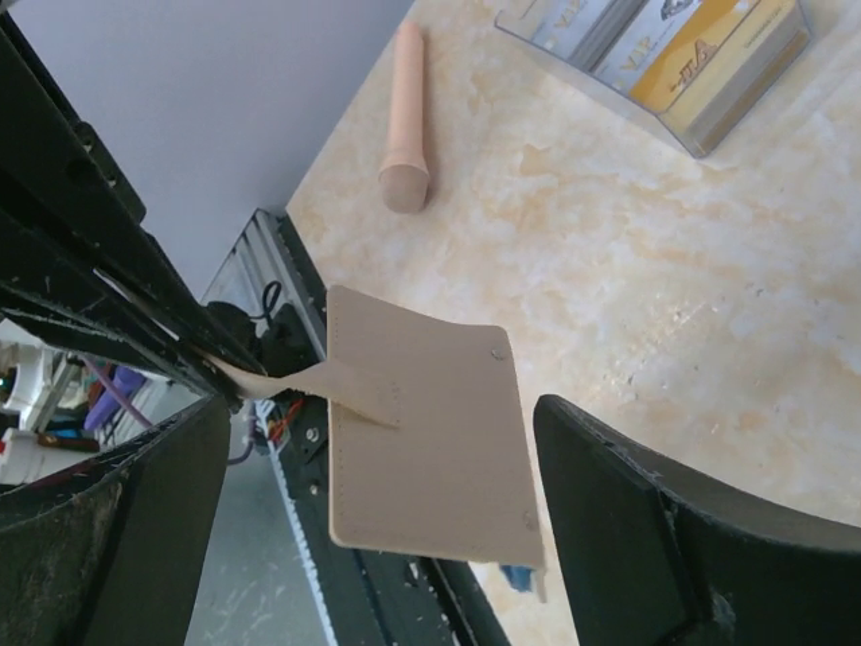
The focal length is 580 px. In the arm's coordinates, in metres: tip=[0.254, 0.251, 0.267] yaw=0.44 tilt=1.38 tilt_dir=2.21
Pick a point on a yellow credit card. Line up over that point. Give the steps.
Yellow credit card: at (704, 30)
Where the gripper would land: (719, 504)
Offset right in the image ≈ 0.066 m (measured parallel to the ground, though from here the point appears left of the landing spot)
Offset up in the image ≈ 0.269 m
Image right, in the arm's axes = (cos(yaw), sin(yaw)) = (cos(0.44), sin(0.44)) = (0.905, 0.426)
Image up, in the arm's axes = (-sin(yaw), cos(yaw)) = (-0.426, 0.905)
Move = offset right * image right + offset up * image up = 0.066 * (0.905, 0.426) + 0.269 * (-0.426, 0.905) = (-0.055, 0.272) m
Goal = tip + move = (0.254, 0.251) + (-0.055, 0.272) = (0.199, 0.523) m
Length of the move = sqrt((-0.055)^2 + 0.272^2) = 0.278 m
Lined up to begin with (within 0.02 m)? 0.278 >= 0.02, so no
